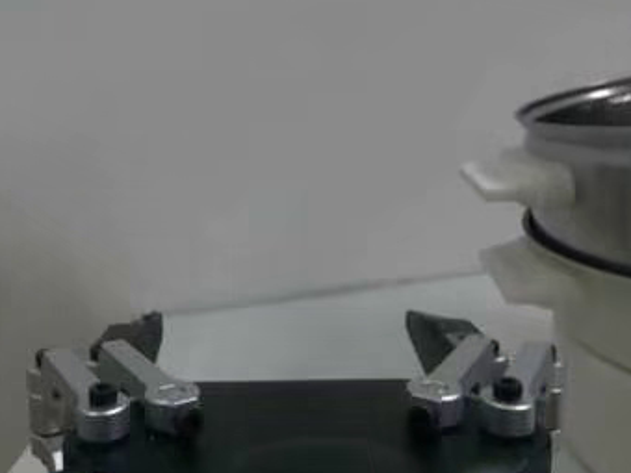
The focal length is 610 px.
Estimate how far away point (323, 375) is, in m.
0.55
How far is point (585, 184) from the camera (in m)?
0.31
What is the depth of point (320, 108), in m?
0.70
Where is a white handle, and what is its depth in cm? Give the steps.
Location: (518, 177)
Edges: (463, 168), (575, 185)
Size in the image = sqrt((575 - 463)^2 + (185 - 168)^2) = 113 px
True size: about 6.6 cm
Distance from the camera = focal length * true size / size in the image = 610 * 6.6 / 113 = 35.6 cm
